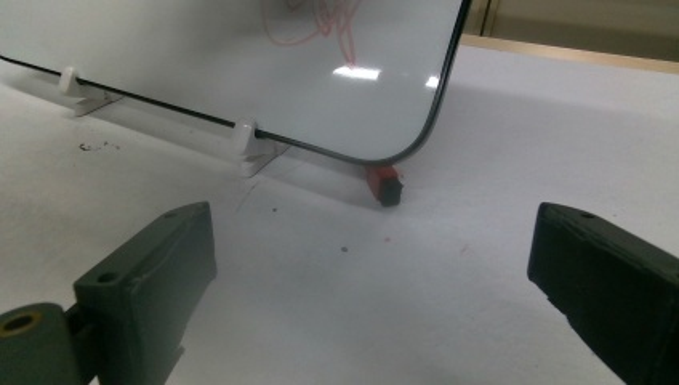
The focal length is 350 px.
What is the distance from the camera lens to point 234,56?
201 millimetres

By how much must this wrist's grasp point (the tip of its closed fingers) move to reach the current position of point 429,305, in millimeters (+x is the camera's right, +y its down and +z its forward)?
(30, 42, 37)

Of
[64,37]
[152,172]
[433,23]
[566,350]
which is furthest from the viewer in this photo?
[64,37]

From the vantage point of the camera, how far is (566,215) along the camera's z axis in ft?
0.269

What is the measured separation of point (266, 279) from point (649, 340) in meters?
0.133

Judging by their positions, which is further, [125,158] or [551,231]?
[125,158]

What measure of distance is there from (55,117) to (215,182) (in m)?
0.168

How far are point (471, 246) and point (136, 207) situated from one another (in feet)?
0.599

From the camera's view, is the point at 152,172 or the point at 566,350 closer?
the point at 566,350

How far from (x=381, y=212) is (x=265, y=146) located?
0.078 meters

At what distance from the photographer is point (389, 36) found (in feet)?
0.550

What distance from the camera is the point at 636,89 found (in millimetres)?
278

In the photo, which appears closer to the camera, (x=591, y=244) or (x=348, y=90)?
(x=591, y=244)

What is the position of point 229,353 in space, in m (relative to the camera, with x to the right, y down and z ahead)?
(-0.043, 0.064, 0.136)

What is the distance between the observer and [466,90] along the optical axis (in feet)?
0.932

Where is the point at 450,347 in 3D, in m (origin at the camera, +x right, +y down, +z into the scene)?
(0.044, 0.061, 0.136)

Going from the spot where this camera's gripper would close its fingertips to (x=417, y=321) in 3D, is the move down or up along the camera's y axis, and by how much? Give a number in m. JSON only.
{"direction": "down", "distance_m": 0.047}

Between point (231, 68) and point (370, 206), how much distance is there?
0.113 metres

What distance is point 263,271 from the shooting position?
164 millimetres

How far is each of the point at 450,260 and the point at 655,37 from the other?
41.00 inches

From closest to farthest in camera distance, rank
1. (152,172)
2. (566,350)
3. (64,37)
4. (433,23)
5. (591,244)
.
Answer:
(591,244)
(566,350)
(433,23)
(152,172)
(64,37)

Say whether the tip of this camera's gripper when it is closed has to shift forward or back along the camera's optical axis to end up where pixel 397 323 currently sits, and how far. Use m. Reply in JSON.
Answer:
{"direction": "forward", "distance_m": 0.032}

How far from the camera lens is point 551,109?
0.259m

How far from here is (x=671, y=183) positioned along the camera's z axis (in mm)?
198

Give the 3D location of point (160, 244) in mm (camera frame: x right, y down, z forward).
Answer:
(-36, 11, 69)

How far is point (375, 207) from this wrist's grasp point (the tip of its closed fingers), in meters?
0.081

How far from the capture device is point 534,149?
225 millimetres
